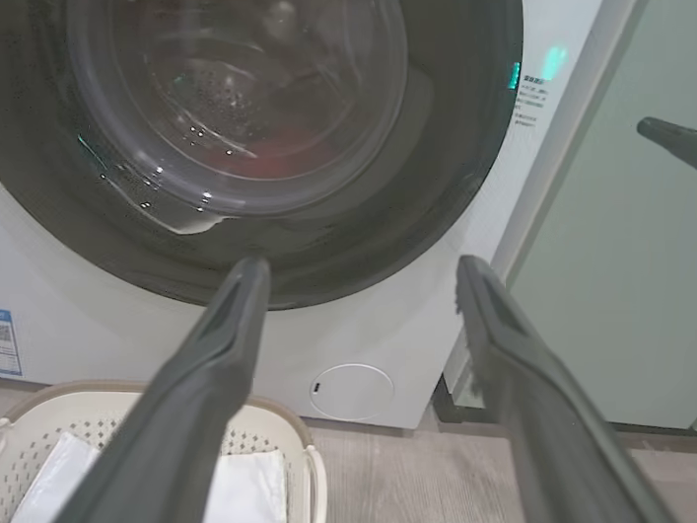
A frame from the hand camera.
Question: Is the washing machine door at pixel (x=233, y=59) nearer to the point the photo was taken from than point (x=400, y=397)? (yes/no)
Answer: Yes

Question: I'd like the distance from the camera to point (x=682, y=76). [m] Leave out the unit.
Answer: 0.436

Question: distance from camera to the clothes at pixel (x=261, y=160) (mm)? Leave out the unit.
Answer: 509

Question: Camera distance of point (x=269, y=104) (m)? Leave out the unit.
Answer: 0.477

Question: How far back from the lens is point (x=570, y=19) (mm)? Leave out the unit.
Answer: 398

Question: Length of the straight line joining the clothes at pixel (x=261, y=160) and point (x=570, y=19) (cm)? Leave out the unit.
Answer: 32.6

